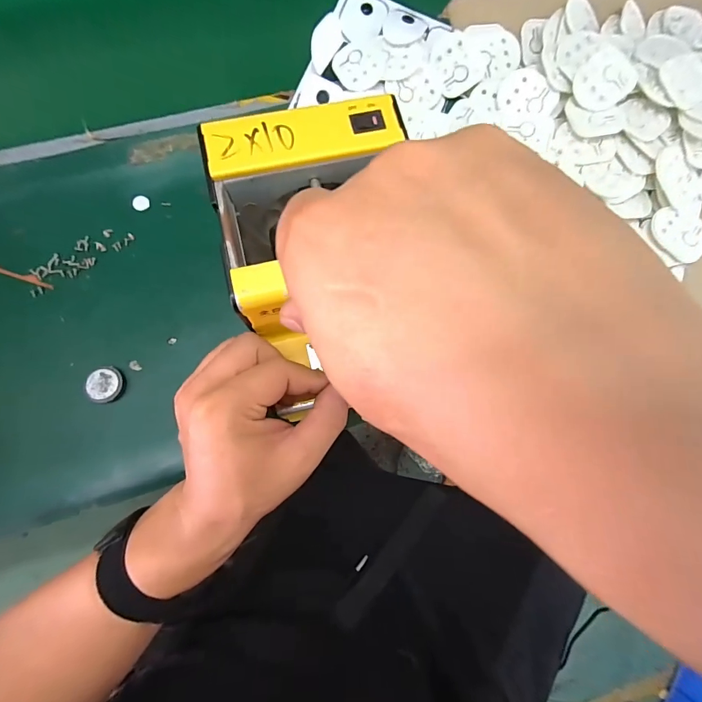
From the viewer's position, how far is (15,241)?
378 millimetres

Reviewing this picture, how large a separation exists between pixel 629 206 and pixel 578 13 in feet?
0.715

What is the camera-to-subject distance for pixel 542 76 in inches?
14.93

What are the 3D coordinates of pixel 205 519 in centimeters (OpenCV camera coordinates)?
(-8.7, 10.3, 23.8)

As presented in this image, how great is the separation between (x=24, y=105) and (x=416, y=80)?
560mm

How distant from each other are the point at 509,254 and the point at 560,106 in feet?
1.381

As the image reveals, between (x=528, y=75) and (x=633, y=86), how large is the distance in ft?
0.324

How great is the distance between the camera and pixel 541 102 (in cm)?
38.5

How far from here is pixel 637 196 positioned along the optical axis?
1.219 feet

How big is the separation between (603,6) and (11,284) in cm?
65.6

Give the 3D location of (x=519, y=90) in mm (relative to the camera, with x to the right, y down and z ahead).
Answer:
(173, -264, 387)

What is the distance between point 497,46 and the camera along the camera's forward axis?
0.402m

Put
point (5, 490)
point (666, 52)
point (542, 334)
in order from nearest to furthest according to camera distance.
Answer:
point (542, 334) < point (5, 490) < point (666, 52)

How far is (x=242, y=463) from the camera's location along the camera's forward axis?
220mm

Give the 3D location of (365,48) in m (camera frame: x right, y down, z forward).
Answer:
(0.016, -0.314, 0.404)

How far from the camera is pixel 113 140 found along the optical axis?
39.3 centimetres

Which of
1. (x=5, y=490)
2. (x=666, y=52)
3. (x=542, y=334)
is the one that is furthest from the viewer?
(x=666, y=52)

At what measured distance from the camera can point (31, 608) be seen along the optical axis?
248 millimetres

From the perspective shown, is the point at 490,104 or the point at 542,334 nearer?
the point at 542,334

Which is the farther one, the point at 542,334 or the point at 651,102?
the point at 651,102

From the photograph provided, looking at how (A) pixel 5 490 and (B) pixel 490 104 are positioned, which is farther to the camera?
(B) pixel 490 104

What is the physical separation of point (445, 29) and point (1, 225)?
483mm

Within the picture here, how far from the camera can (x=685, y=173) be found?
365 millimetres
